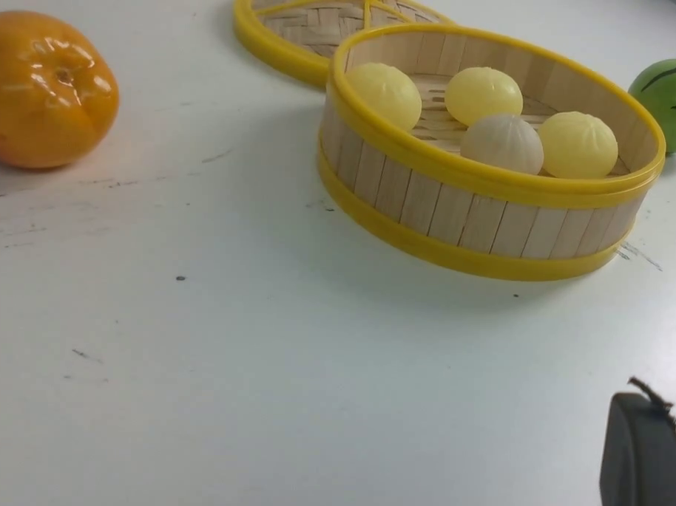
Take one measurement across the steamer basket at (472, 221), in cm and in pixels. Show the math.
True span ≈ 19.9 cm
Opposite edges: (324, 108), (644, 199)
Span in pixels = √((644 - 324)² + (199 - 108)²) = 333 px
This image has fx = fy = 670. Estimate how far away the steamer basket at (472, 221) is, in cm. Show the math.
Distance = focal length · true span / span in pixels = 670 · 19.9 / 333 = 40.0 cm
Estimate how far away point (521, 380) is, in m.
0.33
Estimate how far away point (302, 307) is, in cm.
33.4
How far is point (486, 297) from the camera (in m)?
0.37
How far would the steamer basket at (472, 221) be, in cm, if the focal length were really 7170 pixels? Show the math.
Distance = focal length · true span / span in pixels = 7170 · 19.9 / 333 = 428.5 cm
